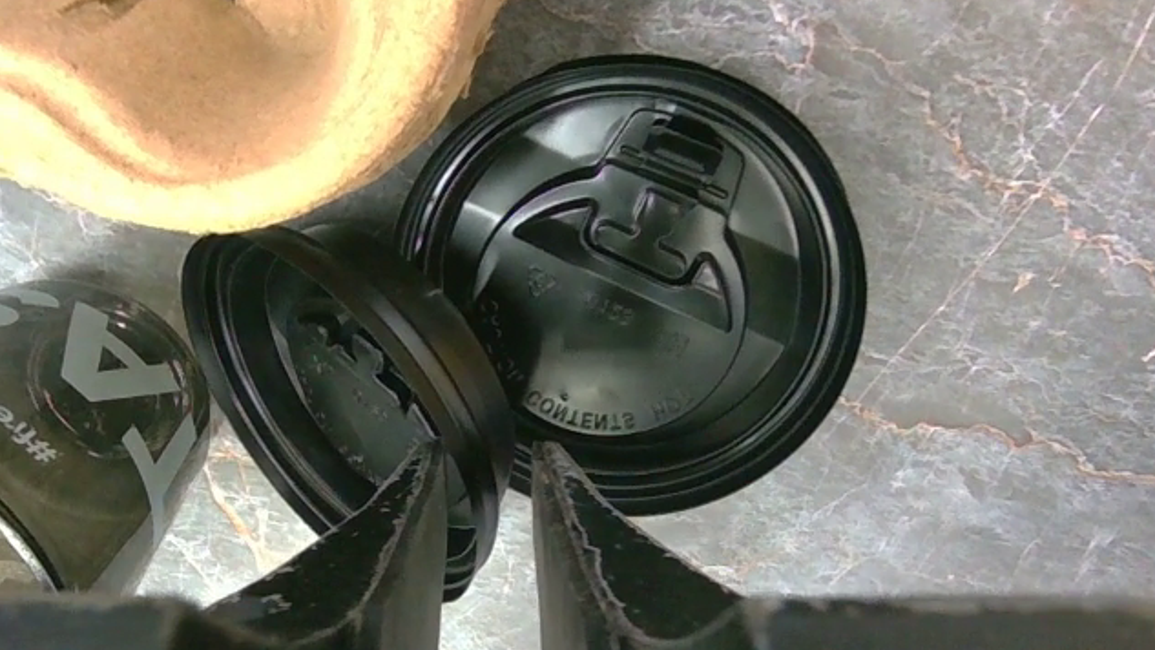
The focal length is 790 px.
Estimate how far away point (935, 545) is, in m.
0.21
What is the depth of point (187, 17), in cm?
12.8
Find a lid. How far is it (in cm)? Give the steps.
Pixel: (626, 221)
Edges: (552, 69), (747, 482)
Size in pixels = √((747 − 552)² + (482 − 69)²) = 457 px
Actual size ≈ 9.3 cm
Depth = focal length × actual size / size in pixels = 790 × 9.3 / 457 = 16.1 cm
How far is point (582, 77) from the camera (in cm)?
14.7
